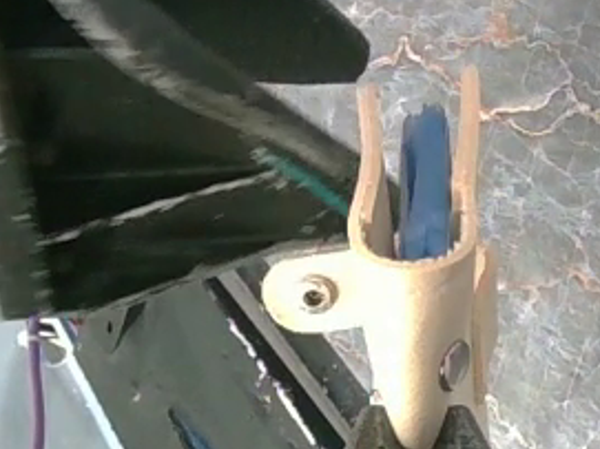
From where this photo was taken, how far away is the spot at pixel (138, 191)? Measure in inches. roughly 7.6 inches
Compute the depth of the spot at pixel (563, 32) in camera coordinates. Measure in inches. roughly 11.1 inches
What's the camera's distance to the spot at pixel (426, 160)? Measure in inches. roughly 5.8 inches
Pick the farther one: the spot at pixel (162, 273) or the spot at pixel (322, 293). the spot at pixel (162, 273)
Find the depth of the spot at pixel (89, 45). Measure in inches. roughly 6.4 inches
